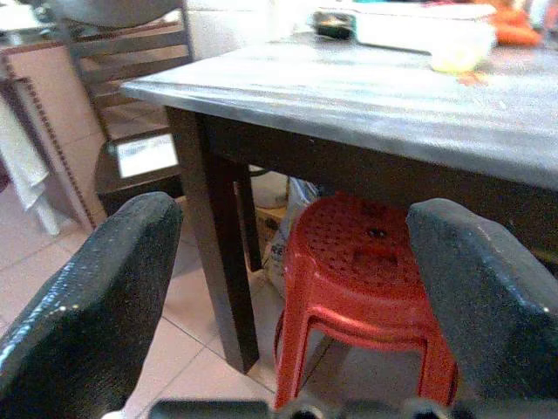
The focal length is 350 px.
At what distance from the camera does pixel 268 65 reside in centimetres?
52.1

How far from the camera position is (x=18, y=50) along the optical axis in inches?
36.87

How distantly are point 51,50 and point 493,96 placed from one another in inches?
43.41

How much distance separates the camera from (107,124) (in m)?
1.100

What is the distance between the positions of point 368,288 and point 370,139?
241 mm

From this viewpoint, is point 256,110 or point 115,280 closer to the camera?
point 115,280

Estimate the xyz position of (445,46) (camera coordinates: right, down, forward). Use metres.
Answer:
(0.192, -0.182, 0.410)

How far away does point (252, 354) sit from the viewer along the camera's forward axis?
866mm

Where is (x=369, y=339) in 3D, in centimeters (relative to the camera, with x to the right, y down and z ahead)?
(12.5, 18.6, 48.9)

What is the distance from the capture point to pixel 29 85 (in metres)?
0.976

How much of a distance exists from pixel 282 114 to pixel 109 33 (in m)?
0.956

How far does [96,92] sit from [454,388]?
113.0 centimetres

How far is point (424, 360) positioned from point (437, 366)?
0.021 metres

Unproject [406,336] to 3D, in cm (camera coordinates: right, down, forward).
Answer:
(17.2, 17.7, 47.5)

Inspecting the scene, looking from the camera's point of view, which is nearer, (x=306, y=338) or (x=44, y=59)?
(x=306, y=338)

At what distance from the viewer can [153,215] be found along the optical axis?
8.1 centimetres

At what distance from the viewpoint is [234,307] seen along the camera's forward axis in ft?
2.406

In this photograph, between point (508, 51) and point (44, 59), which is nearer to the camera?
point (508, 51)

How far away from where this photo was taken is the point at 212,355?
2.973ft

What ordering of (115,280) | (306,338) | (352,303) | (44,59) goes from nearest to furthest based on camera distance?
(115,280)
(352,303)
(306,338)
(44,59)

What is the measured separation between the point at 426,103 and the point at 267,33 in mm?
786

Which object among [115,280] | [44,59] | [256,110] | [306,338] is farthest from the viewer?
[44,59]

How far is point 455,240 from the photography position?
3.05 inches
